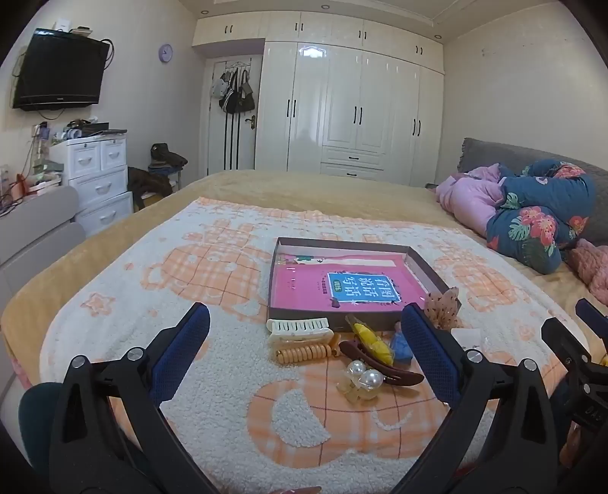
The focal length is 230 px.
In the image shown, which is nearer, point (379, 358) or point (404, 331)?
point (404, 331)

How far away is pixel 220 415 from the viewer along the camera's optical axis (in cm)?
17.0

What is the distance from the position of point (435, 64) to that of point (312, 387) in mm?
3644

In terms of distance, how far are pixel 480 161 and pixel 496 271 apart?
1.713 m

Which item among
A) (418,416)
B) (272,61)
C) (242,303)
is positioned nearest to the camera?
(418,416)

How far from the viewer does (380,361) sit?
0.729 ft

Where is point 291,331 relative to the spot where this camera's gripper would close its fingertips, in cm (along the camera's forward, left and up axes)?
(11.9, 1.3, -6.5)

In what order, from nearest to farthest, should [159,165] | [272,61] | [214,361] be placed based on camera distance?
[214,361] → [159,165] → [272,61]

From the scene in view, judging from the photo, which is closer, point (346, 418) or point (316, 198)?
point (346, 418)

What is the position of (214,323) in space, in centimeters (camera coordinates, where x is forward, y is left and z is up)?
(28.4, 11.9, -10.9)

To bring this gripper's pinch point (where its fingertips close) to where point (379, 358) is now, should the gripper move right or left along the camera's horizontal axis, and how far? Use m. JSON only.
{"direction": "right", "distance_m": 0.083}

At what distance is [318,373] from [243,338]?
10.3cm

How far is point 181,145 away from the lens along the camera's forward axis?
99.66 inches

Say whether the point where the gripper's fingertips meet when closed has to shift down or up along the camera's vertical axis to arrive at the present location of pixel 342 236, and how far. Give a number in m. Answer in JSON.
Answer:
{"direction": "up", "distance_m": 0.049}

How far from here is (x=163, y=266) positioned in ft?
1.289

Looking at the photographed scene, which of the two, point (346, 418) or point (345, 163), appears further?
point (345, 163)

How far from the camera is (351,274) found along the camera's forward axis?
17.23 inches

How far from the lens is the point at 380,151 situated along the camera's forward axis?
8.698 ft

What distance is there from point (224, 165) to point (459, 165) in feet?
10.097

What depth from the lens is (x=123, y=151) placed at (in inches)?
45.76

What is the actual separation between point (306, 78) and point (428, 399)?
3006 millimetres

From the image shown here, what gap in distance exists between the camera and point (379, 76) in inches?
88.96

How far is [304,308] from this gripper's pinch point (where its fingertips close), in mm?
223

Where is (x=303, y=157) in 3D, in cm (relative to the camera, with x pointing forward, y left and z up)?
(270.3, 0.3, 102.8)

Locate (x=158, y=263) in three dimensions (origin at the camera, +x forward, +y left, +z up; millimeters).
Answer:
(398, 286, -42)

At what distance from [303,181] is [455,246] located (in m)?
0.975

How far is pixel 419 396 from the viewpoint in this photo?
19.7cm
